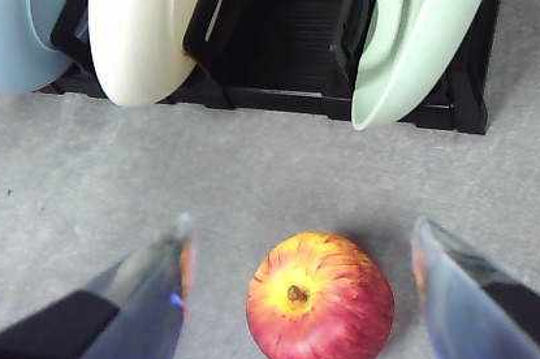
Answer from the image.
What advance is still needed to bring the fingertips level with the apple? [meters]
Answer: 0.109 m
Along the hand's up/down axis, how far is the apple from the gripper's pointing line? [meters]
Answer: down by 0.107 m
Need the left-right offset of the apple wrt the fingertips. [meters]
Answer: right by 0.007 m
